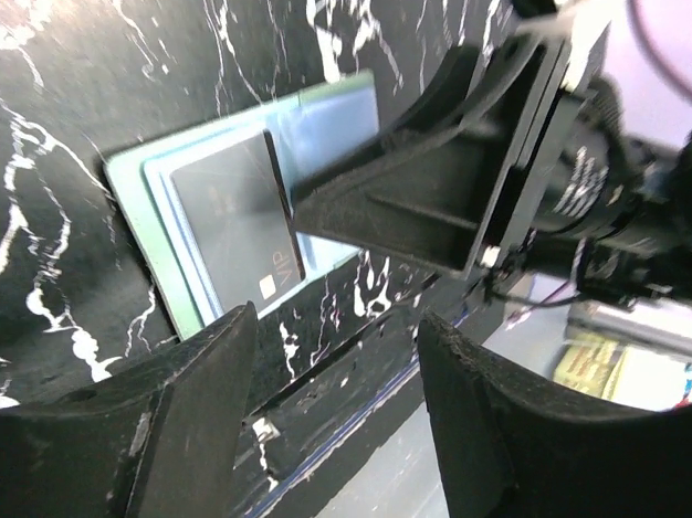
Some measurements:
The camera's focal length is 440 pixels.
The distance separating the surface at (558, 35) and the surface at (238, 314) is roughly 6 inches.
Measured point to point, the surface at (287, 395) and the surface at (408, 378) are 6 inches apart.
Checking the surface at (238, 314) against the surface at (410, 458), the farther from the camera turns out to be the surface at (410, 458).
From where the picture was taken, the surface at (624, 300) is about 17 inches away.
The range from the camera to the surface at (408, 378) is 15 inches.
Of the surface at (287, 395) and the surface at (558, 35), the more remote from the camera is the surface at (287, 395).
The distance from the camera to the surface at (413, 303) is 14 inches.
A straight line from the surface at (410, 458) to the surface at (624, 300) would be 10 inches long.
